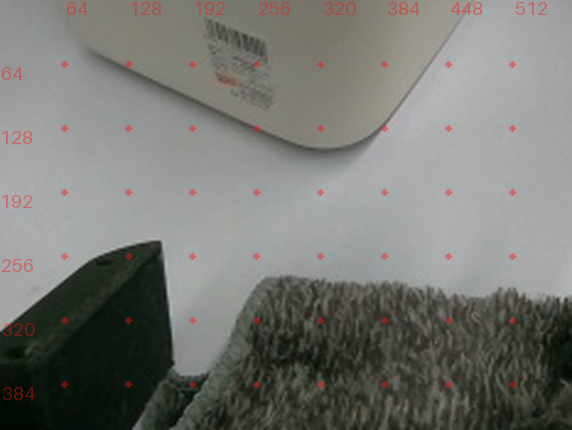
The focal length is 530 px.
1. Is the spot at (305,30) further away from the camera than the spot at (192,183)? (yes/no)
No
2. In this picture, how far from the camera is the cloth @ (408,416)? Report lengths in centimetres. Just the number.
11.8
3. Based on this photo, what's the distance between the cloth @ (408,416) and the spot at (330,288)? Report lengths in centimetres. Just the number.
5.0
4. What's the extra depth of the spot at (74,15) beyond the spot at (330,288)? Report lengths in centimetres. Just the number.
8.9
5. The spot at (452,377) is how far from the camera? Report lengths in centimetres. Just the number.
12.4
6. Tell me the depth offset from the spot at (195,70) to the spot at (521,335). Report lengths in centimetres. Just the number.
-8.5
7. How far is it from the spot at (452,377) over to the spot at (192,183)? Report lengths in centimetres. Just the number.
14.6
